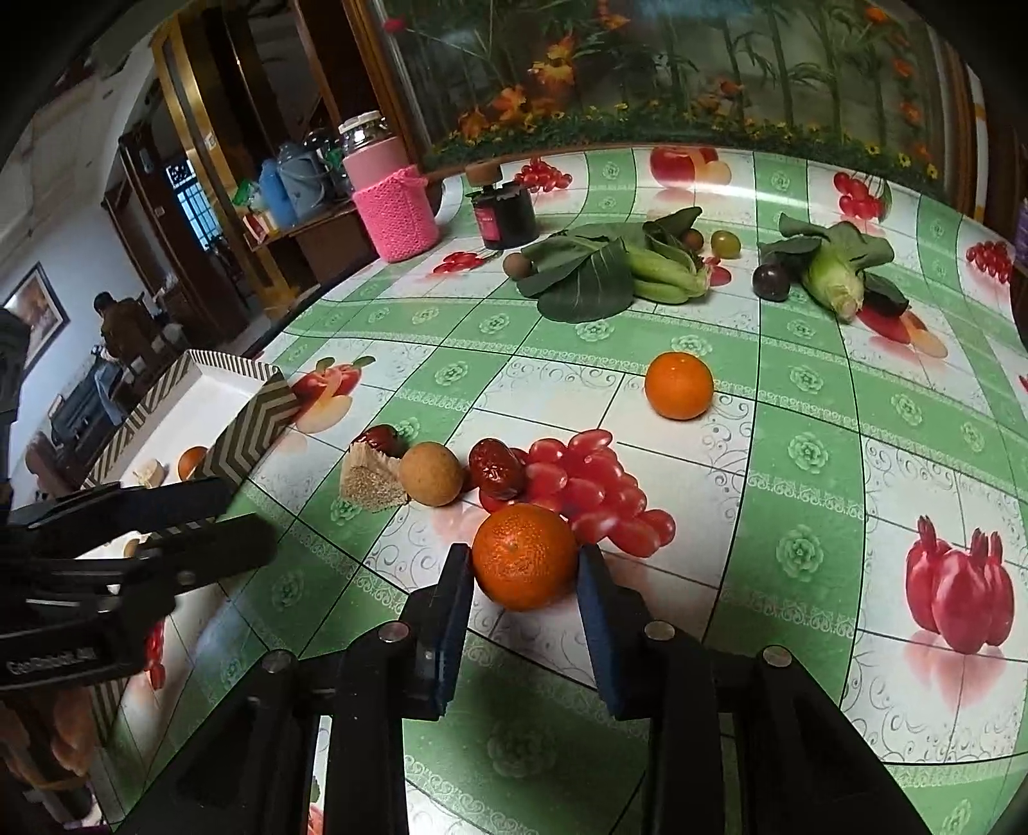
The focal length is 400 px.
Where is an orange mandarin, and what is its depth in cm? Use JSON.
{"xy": [525, 556], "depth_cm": 10.6}
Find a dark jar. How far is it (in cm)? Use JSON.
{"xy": [505, 216], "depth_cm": 32.0}
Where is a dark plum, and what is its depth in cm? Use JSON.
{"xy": [771, 281], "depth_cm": 20.3}
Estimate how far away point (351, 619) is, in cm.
14.2
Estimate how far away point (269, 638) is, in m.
0.141
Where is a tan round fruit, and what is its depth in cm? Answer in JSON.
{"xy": [431, 474], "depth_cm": 15.5}
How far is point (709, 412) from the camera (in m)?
0.165
